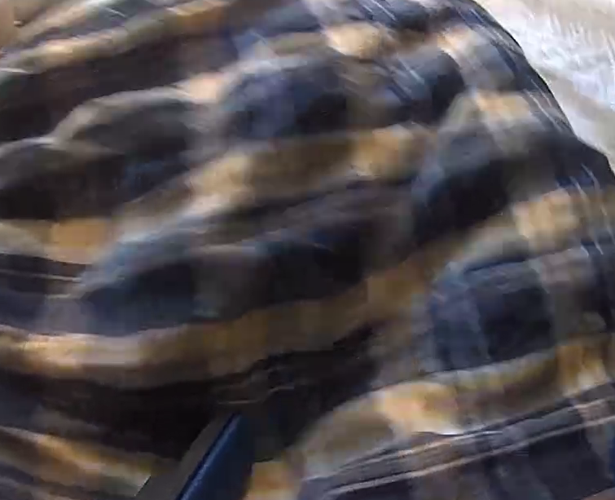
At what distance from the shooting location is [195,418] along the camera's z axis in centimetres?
11.8

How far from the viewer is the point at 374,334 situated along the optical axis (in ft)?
0.407

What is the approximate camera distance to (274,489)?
106mm

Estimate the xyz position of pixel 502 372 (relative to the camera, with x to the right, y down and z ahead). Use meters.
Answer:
(0.044, 0.028, 0.106)

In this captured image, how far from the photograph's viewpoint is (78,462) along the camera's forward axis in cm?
11.0

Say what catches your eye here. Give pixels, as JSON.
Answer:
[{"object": "plaid pants", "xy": [274, 234]}]

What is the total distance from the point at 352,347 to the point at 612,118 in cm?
17.4

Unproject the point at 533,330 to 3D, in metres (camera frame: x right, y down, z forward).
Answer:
(0.053, 0.019, 0.109)

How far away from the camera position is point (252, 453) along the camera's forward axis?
111mm

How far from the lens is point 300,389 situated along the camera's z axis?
0.391ft

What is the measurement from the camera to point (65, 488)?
0.107m

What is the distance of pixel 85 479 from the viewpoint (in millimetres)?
109
